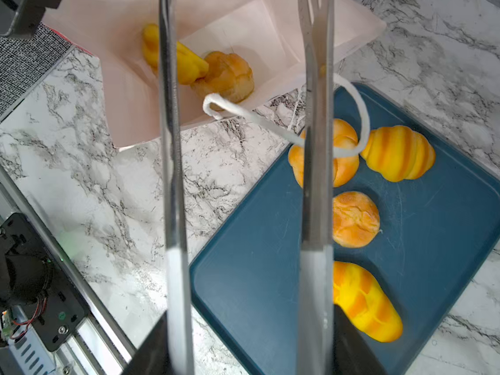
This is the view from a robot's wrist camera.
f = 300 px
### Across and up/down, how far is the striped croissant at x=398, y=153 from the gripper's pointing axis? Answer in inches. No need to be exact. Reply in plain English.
The sideways and vertical offset from the gripper's axis to the striped croissant at x=398, y=153 is 7 inches right and 3 inches down.

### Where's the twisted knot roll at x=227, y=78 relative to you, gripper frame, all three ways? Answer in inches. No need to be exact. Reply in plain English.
To get to the twisted knot roll at x=227, y=78: 1 inch left, 0 inches up and 12 inches forward.

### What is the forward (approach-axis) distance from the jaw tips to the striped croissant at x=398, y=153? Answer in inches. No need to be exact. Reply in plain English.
That'd be 11 inches.

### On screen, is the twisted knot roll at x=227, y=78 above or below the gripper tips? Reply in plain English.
The twisted knot roll at x=227, y=78 appears above the gripper tips in the image.

